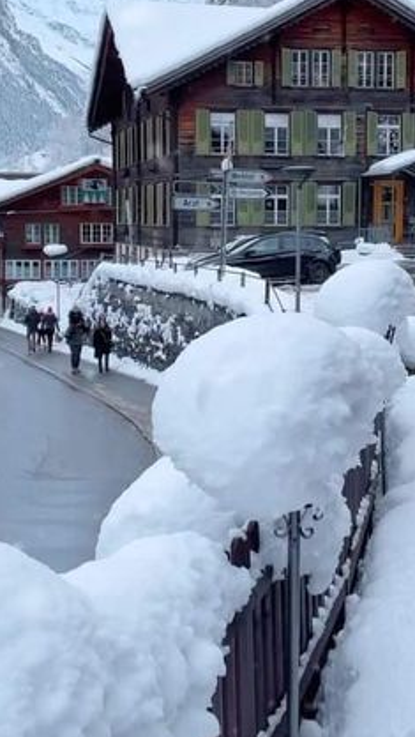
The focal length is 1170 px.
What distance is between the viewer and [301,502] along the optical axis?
15.0 feet

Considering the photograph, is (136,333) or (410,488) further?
(136,333)

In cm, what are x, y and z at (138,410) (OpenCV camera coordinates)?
(-145, 89, 2496)

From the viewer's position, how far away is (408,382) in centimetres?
1383

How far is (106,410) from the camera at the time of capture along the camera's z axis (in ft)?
83.8

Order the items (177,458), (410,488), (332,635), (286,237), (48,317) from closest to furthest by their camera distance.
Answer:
(177,458) → (332,635) → (410,488) → (286,237) → (48,317)

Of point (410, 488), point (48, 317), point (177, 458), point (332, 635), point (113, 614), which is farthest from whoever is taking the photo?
point (48, 317)

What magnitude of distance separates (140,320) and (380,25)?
15.9 meters

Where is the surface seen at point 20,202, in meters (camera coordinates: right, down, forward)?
(-10.34, -9.21, 64.88)

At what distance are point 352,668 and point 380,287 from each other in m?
5.75

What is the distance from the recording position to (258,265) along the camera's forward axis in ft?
104

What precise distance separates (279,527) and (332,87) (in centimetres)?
3748

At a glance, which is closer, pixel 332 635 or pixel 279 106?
pixel 332 635

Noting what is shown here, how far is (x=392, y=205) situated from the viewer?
42.2 meters

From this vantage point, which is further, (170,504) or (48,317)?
(48,317)

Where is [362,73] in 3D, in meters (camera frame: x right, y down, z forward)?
(5.56, -10.57, 41.14)

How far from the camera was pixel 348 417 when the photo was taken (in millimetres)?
4848

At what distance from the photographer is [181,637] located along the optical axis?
3.72 m

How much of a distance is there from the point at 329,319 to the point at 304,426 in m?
7.30

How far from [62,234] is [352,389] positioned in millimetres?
61998

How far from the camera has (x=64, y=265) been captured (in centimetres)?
6176

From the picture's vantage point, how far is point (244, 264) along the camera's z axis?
104 ft

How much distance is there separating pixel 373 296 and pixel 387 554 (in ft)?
13.1
